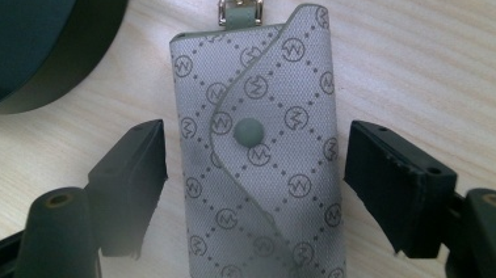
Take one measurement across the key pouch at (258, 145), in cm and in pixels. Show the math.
True size ≈ 6.0 cm
Opposite edges: (182, 151), (337, 139)
Size in pixels = √((337 − 182)² + (151 − 139)²) = 155 px
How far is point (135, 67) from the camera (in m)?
0.14
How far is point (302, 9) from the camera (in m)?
0.10
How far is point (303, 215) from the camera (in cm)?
10.2
